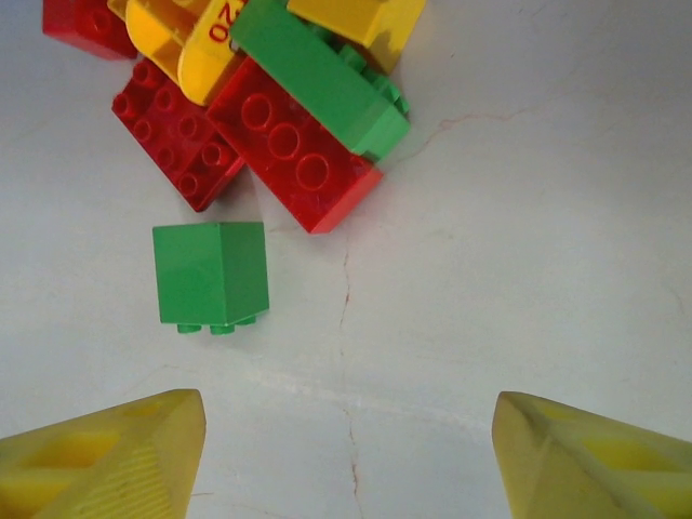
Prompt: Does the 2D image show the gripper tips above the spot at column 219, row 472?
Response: yes

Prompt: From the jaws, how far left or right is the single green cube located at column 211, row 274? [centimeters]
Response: left 5.1 cm

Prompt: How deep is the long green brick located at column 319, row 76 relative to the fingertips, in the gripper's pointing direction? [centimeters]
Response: 7.9 cm

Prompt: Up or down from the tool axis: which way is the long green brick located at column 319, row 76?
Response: up

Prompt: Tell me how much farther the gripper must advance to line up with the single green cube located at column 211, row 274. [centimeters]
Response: 6.9 cm

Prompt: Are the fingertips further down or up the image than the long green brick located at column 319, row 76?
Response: down

